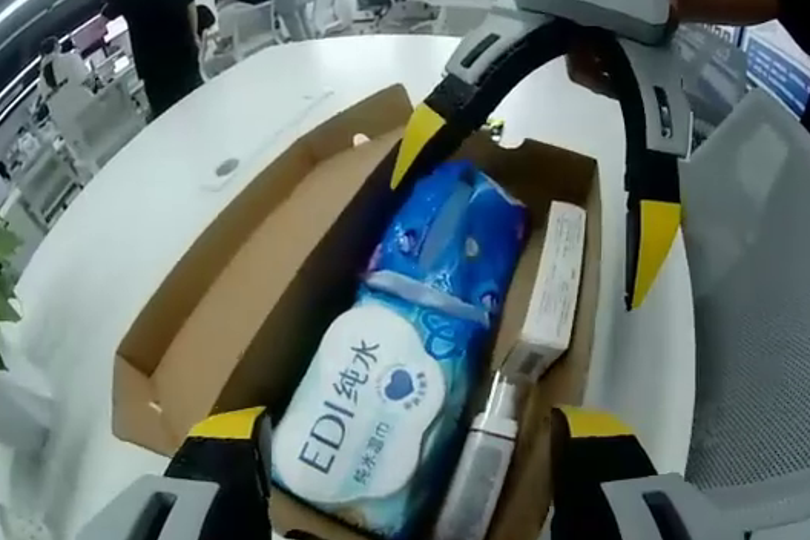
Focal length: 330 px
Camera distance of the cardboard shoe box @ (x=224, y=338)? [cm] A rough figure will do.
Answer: roughly 17 centimeters
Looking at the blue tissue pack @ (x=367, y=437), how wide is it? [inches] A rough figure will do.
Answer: roughly 3 inches
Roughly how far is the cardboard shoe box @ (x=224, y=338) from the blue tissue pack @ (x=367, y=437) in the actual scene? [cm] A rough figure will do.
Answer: roughly 10 centimeters
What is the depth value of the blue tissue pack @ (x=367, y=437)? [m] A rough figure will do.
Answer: roughly 0.14 meters
